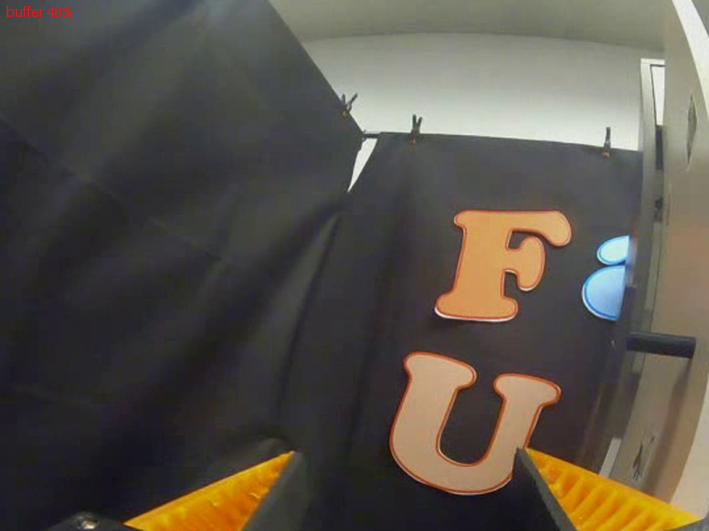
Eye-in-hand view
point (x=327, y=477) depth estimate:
84 centimeters
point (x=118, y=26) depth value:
46 centimeters
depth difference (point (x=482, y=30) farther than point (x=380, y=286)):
63 centimeters
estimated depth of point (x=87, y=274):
52 centimeters
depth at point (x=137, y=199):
58 centimeters
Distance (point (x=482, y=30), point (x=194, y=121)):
158 centimeters
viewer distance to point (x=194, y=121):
65 centimeters
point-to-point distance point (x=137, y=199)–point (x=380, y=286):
57 centimeters
